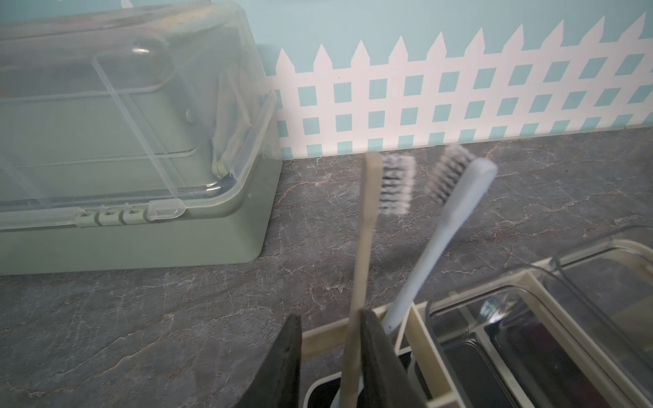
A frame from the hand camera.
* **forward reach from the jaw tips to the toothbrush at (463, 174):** 8mm
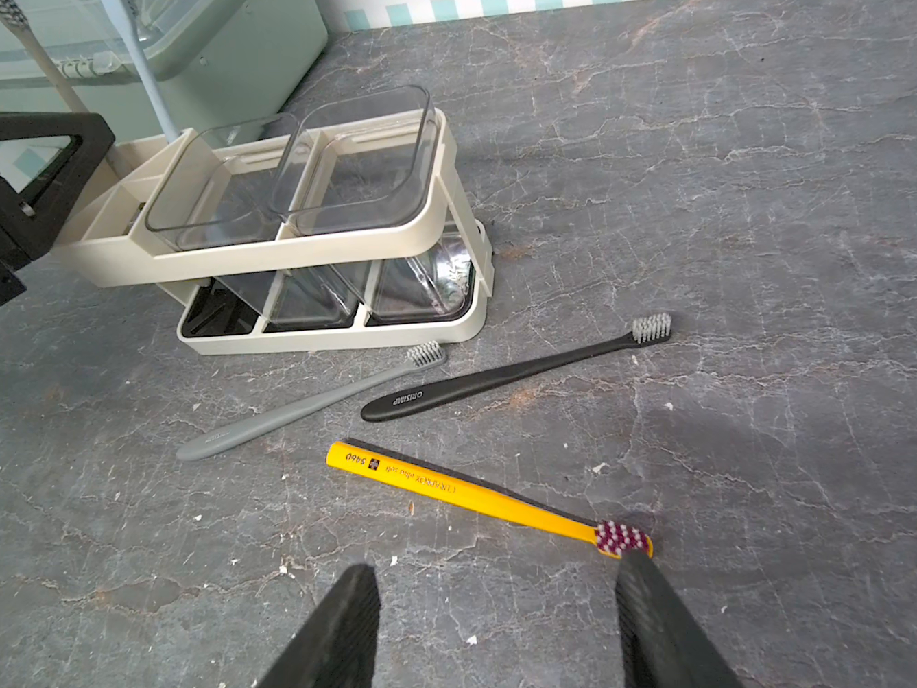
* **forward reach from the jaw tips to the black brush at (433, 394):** 167mm
